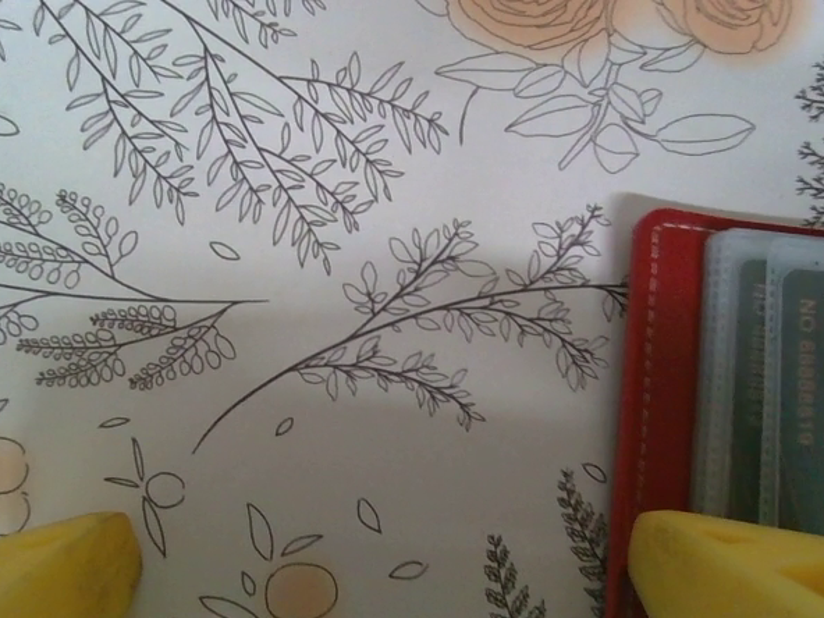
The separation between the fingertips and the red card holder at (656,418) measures 5 cm.
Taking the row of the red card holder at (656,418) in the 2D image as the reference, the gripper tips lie below it.
